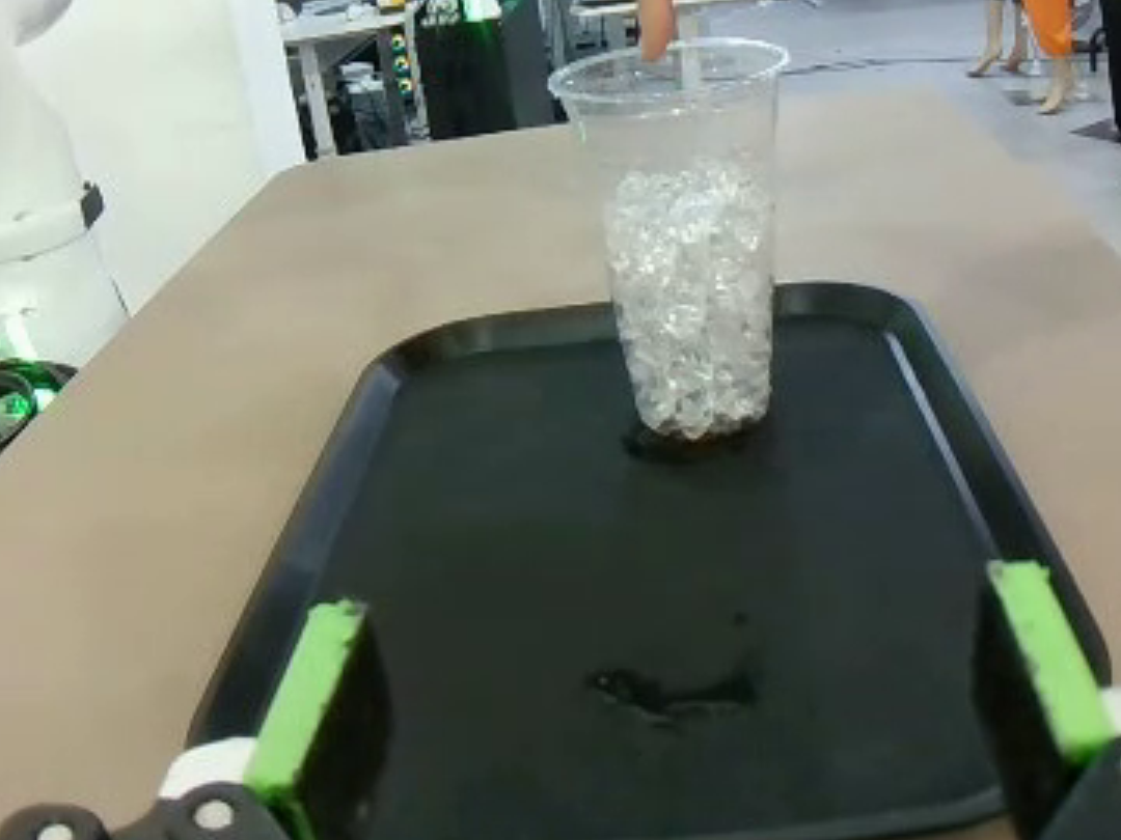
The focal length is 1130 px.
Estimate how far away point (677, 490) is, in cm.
39.5
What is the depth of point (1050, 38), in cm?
390.6
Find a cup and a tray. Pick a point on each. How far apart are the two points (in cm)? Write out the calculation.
Cup: pixel (677, 129), depth: about 39.5 cm
Tray: pixel (699, 658), depth: about 31.1 cm
Gap in the image plane: about 16.0 cm
Depth gap = 39.5 - 31.1 = 8.4 cm
Total distance = sqrt(gap in the image plane^2 + depth gap^2) = sqrt(16.0^2 + 8.4^2) = 18.1 cm
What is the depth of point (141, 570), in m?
0.402
